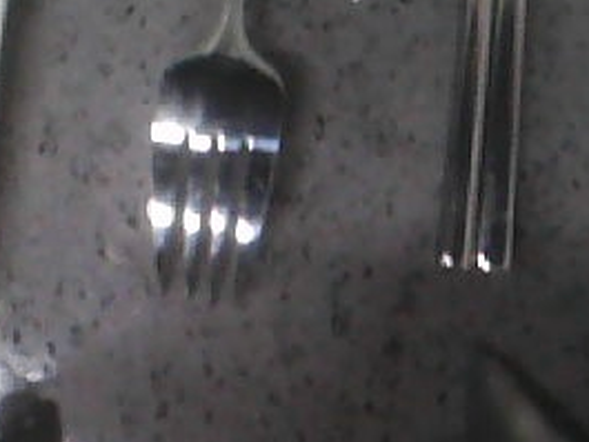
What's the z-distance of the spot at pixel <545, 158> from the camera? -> 21.9 centimeters.
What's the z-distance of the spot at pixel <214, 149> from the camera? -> 21.1 centimeters.
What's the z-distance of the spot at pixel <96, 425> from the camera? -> 21.3 centimeters.
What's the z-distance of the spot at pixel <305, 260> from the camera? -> 21.6 centimeters.
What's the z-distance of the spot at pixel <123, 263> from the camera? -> 21.4 centimeters.
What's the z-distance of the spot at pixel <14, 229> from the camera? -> 21.2 centimeters.
